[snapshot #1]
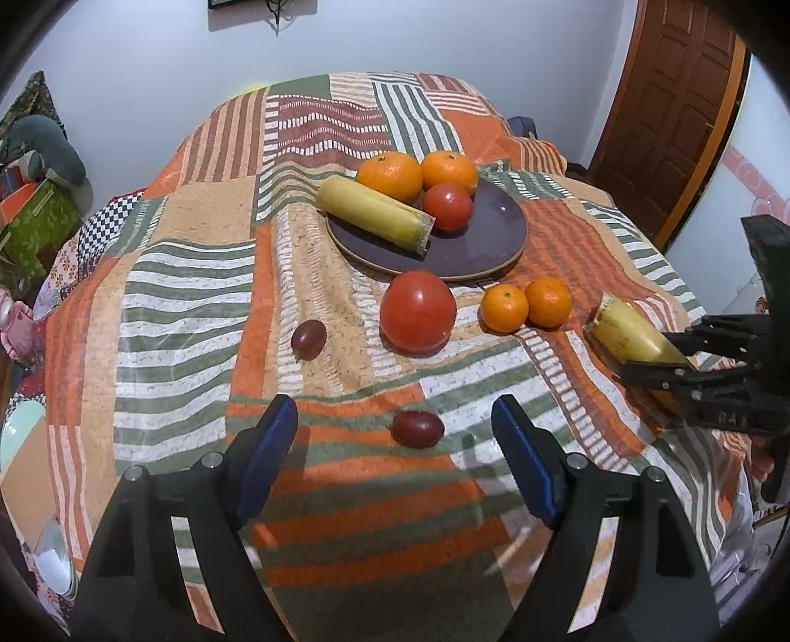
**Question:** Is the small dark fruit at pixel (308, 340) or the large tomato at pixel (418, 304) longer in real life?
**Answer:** the large tomato

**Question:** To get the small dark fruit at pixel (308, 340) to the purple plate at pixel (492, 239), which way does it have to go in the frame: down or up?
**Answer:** up

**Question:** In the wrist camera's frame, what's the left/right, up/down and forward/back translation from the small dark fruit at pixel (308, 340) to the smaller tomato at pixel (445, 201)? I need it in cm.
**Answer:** right 10.0 cm, up 11.7 cm, forward 6.3 cm

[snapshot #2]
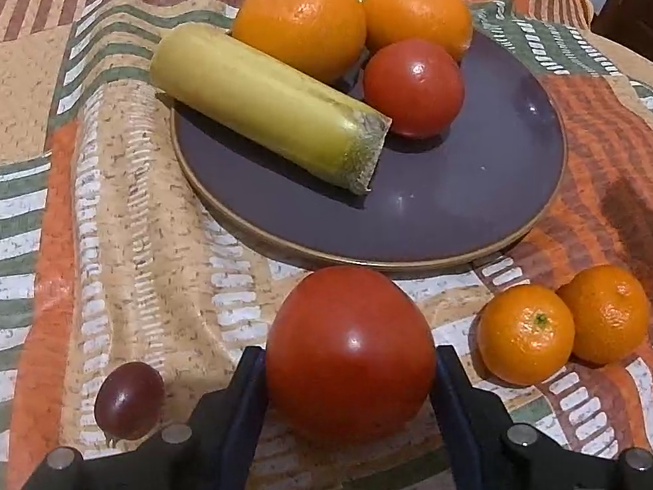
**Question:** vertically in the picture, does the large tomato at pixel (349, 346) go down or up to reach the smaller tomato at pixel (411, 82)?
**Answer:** up

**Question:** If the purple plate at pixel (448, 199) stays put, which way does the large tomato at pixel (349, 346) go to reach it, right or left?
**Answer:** right

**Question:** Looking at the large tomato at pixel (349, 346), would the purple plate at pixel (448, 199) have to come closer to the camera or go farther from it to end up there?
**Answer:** closer

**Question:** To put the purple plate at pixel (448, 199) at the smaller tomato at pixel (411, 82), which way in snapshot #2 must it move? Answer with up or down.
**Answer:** up

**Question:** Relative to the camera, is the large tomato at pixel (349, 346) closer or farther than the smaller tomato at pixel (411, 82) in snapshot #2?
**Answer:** closer

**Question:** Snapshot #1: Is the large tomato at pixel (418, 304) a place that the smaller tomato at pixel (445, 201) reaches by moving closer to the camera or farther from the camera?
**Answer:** closer

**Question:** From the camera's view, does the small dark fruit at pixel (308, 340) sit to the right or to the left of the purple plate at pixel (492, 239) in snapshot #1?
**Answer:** left

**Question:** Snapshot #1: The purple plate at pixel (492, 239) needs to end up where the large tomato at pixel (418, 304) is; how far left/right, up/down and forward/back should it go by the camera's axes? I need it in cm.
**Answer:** left 7.7 cm, down 6.6 cm, back 9.6 cm

